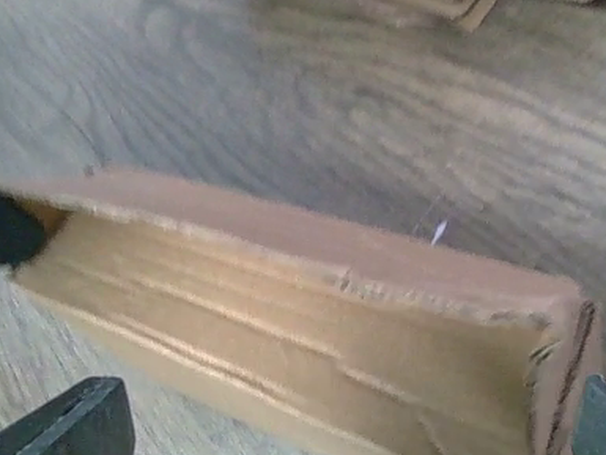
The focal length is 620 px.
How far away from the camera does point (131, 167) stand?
36.3 centimetres

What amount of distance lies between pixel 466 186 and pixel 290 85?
124 mm

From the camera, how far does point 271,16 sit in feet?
1.222

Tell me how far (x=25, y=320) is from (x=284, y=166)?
164 mm

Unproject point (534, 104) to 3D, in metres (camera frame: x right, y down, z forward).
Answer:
(0.105, -0.055, 0.268)

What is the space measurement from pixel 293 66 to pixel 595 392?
28.2 cm

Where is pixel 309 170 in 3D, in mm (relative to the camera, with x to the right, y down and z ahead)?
(4, -28, 306)

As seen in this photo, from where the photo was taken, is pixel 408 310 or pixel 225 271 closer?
pixel 408 310

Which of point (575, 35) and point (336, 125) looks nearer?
point (575, 35)

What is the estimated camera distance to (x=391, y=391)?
144mm

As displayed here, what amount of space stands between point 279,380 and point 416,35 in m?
0.223

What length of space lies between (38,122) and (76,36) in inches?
2.97

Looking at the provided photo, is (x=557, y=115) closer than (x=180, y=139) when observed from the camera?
Yes

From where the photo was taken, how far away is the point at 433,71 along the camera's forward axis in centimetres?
30.1

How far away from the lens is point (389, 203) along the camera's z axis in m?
0.278

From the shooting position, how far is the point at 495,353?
5.41 inches

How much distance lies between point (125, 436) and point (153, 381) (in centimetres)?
19.6

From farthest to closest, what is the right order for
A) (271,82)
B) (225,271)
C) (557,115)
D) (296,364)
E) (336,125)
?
(271,82)
(336,125)
(557,115)
(225,271)
(296,364)

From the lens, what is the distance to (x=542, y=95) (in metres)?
0.269

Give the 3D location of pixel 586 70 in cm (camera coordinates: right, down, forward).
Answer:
(12.8, -7.1, 26.5)

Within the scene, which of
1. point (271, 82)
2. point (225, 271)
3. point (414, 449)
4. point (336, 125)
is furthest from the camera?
point (271, 82)

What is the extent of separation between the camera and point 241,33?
1.234 feet

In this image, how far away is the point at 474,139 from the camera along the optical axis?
0.898 ft
